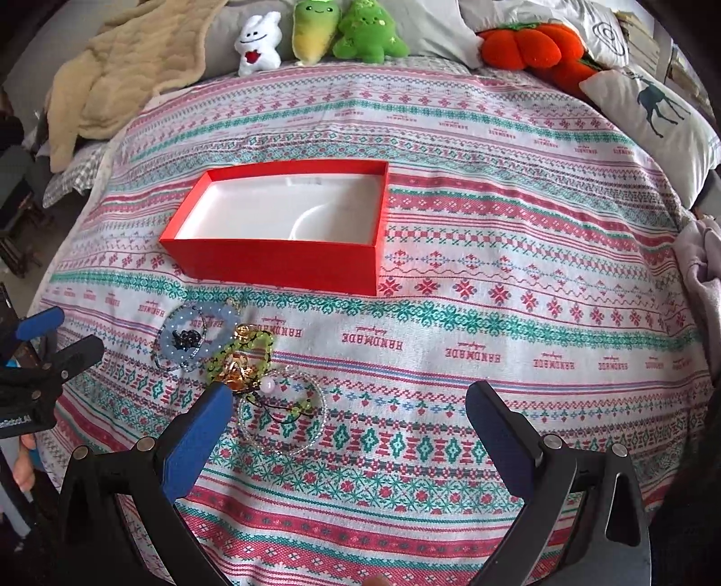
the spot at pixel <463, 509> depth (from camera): 12 centimeters
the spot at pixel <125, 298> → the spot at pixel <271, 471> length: 23 centimeters
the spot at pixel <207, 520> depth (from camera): 12 centimeters
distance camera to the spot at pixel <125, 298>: 22 centimeters
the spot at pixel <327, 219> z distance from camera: 20 centimeters
